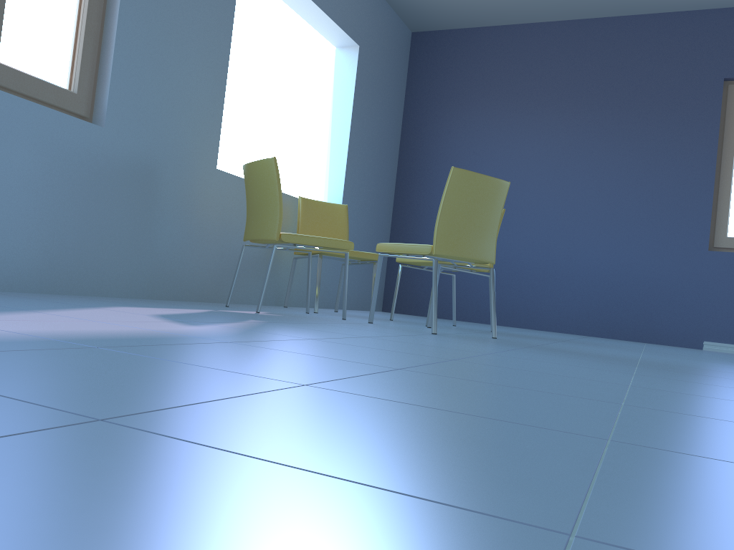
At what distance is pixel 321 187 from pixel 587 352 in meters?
2.78

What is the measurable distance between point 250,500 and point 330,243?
2.62 meters

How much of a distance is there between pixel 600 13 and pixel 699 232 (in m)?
1.85

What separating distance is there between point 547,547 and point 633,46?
5281mm

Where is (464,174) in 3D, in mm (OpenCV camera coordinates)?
(408, -420, 2651)

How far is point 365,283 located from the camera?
5210 mm

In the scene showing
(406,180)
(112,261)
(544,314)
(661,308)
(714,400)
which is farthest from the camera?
(406,180)

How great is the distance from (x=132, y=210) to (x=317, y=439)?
100 inches

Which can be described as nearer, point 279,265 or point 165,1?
point 165,1

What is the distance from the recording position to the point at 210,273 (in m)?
3.39

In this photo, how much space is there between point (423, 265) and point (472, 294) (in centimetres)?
172

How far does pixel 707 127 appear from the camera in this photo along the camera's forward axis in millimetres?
4633

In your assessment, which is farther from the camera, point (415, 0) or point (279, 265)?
point (415, 0)

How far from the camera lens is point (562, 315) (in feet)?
16.2

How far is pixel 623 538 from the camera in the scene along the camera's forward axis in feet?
1.27

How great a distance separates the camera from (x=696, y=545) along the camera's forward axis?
1.28 ft

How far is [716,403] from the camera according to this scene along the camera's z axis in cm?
119

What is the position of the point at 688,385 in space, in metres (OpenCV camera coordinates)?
(0.76, 0.26, 1.50)

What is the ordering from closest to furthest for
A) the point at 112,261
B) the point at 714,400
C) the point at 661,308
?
the point at 714,400
the point at 112,261
the point at 661,308

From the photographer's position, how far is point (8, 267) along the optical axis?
233cm

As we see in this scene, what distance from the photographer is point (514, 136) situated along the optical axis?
521cm

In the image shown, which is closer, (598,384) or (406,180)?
(598,384)

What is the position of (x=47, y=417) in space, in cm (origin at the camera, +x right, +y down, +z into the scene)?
(-27, 12, 53)
